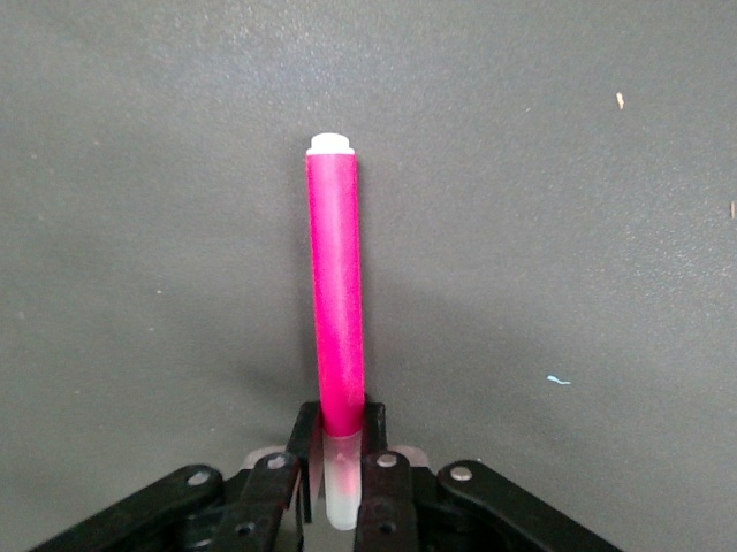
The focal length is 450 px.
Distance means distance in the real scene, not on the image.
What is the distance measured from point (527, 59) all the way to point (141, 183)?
5.27 inches

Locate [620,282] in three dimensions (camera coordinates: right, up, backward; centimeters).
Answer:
(8.6, 0.0, -15.3)

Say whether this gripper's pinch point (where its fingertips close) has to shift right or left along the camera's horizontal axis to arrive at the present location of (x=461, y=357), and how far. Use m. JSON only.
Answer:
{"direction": "right", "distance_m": 0.042}

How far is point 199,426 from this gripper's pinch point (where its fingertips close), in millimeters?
54

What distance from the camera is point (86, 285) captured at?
0.513ft

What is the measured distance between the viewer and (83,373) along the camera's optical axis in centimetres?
16.2

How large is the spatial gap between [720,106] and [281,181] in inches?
5.69

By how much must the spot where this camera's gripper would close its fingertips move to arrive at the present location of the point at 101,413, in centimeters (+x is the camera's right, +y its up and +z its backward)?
(-9.0, 1.3, 0.0)

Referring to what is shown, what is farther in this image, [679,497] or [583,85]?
[679,497]

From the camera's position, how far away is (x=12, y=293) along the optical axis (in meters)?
0.16

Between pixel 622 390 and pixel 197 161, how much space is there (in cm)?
16.9

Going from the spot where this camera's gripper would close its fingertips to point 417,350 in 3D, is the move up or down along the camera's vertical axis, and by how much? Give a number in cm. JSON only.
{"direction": "up", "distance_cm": 3.8}

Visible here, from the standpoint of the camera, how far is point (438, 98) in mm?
144

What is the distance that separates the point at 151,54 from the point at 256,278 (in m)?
0.08

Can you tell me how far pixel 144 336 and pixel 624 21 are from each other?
0.629 feet

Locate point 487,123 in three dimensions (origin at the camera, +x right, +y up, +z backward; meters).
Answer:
(0.038, 0.051, -0.145)

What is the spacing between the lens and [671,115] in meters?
0.14

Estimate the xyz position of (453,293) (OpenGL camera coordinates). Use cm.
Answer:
(2.8, -0.4, -15.5)

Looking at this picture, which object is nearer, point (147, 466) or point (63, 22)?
point (63, 22)

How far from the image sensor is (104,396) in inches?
6.43

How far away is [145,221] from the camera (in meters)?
0.15

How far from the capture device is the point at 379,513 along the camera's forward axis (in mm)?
91

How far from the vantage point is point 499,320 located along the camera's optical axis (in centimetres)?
15.6

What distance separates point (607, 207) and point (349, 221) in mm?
88
